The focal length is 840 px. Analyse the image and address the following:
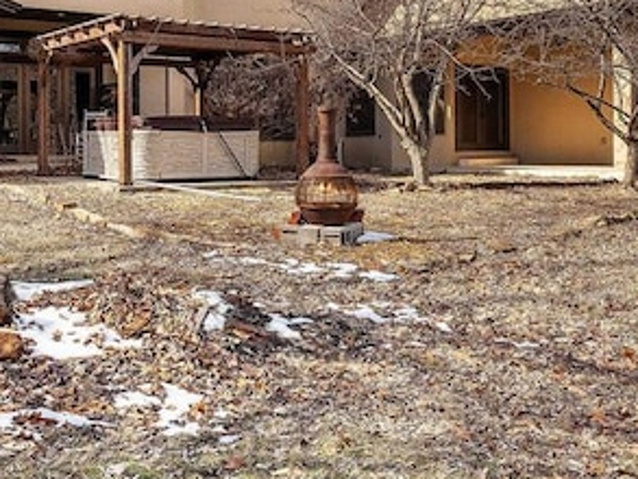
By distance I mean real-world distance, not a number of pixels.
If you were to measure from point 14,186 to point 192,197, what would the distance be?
2741 mm

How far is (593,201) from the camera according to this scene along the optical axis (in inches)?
480

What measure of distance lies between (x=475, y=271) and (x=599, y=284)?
2.98ft

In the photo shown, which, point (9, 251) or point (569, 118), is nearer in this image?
point (9, 251)

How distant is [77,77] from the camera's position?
1810cm

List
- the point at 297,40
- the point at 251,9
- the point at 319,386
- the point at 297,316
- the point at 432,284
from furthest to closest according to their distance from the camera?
1. the point at 251,9
2. the point at 297,40
3. the point at 432,284
4. the point at 297,316
5. the point at 319,386

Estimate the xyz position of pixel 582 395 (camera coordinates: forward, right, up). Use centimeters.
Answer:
(419, 121, -71)

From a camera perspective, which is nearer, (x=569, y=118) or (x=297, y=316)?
(x=297, y=316)

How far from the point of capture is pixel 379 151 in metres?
18.8

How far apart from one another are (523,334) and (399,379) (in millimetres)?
1288

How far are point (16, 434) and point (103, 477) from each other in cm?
55

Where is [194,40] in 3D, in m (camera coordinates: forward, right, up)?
(12.14, -1.84, 2.96)

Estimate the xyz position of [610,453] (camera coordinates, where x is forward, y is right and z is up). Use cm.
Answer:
(349, 110, -81)

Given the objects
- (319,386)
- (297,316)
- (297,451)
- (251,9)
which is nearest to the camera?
(297,451)

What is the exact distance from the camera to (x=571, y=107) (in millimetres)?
19937

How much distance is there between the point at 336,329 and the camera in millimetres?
4997

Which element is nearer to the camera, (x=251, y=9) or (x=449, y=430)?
(x=449, y=430)

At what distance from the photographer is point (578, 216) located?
34.4 ft

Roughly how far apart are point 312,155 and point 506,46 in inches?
168

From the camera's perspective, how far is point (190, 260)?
682 centimetres

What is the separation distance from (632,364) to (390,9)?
953cm

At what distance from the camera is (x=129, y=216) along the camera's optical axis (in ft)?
29.9

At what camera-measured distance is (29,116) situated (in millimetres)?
17522
